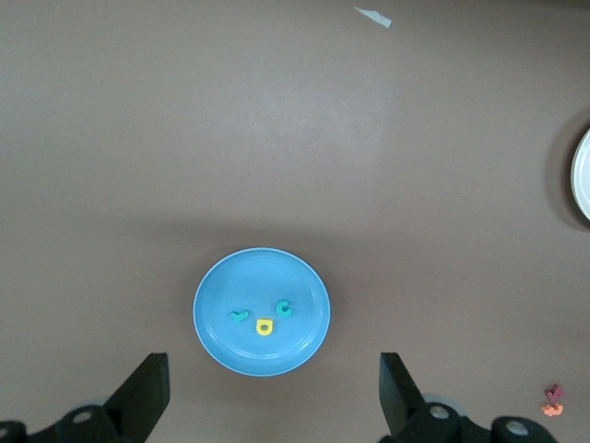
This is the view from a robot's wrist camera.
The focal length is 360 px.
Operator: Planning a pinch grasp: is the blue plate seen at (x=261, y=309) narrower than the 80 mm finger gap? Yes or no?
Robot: No.
